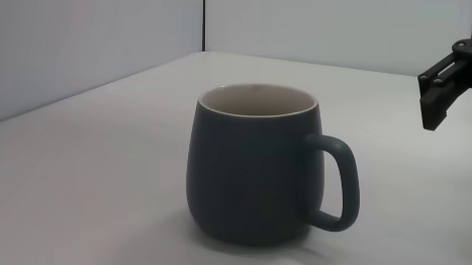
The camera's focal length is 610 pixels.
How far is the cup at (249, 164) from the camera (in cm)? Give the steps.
Actual span ≈ 11.0 cm
Edges: (188, 164), (355, 164)
Apparent span = 355 − 188 = 167 px
Distance = focal length × actual span ÷ apparent span = 610 × 11.0 ÷ 167 = 40.2 cm
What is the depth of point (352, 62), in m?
0.878
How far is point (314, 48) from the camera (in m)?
0.892
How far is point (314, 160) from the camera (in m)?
0.400
